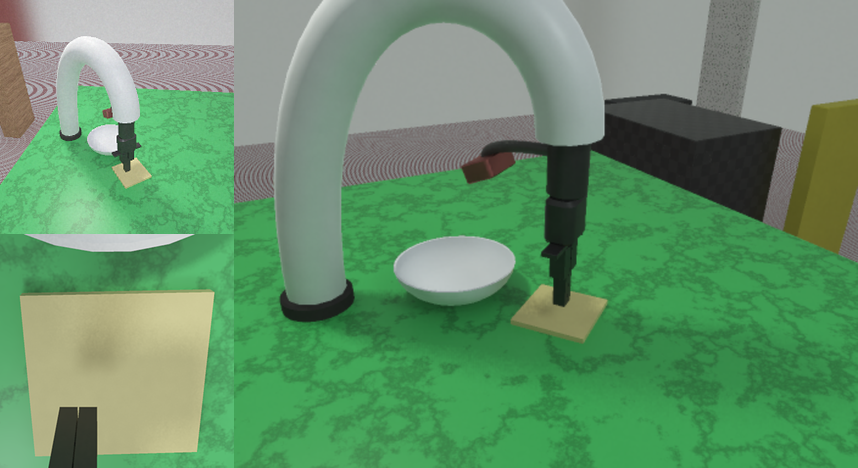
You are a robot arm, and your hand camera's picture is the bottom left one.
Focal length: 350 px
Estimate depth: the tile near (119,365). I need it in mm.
191
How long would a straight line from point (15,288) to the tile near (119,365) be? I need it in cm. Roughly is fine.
7
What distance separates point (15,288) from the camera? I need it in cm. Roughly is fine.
18
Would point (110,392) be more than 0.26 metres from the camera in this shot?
No.
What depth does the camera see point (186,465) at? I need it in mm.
228
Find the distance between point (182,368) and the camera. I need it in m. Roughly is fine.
0.19
